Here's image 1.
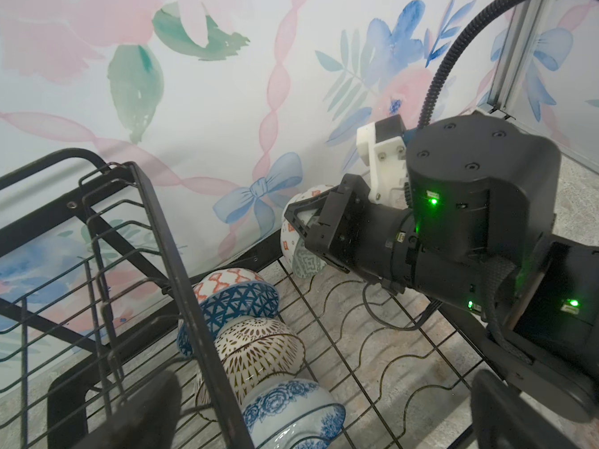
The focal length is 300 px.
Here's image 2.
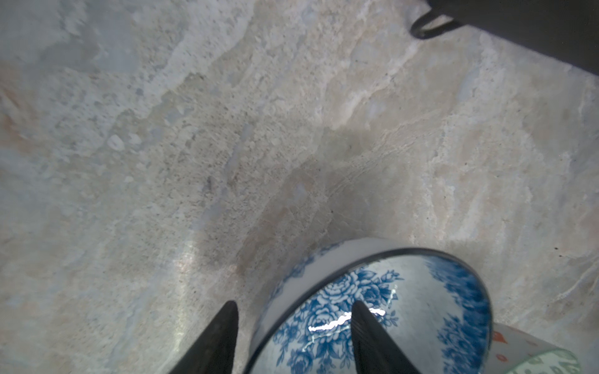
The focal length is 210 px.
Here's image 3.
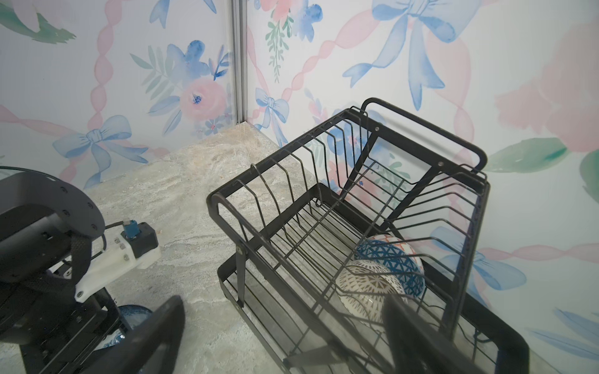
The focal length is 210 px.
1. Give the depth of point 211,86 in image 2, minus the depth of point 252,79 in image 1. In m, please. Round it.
-0.25
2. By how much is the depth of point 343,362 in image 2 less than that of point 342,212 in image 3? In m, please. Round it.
0.34
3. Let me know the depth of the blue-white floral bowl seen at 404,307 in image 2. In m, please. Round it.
0.13
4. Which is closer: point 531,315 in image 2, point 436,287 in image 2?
point 436,287 in image 2
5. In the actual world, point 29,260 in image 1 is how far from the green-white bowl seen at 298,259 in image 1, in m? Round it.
0.30
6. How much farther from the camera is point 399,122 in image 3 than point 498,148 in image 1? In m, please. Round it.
0.25
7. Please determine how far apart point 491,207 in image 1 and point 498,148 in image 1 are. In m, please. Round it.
0.03
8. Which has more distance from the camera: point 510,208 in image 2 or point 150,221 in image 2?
point 510,208 in image 2
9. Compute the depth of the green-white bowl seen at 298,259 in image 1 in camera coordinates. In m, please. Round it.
0.35
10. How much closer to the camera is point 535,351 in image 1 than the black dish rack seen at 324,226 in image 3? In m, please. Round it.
0.32
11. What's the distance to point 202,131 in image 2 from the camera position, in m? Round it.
0.10
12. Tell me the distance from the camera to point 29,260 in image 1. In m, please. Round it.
0.36
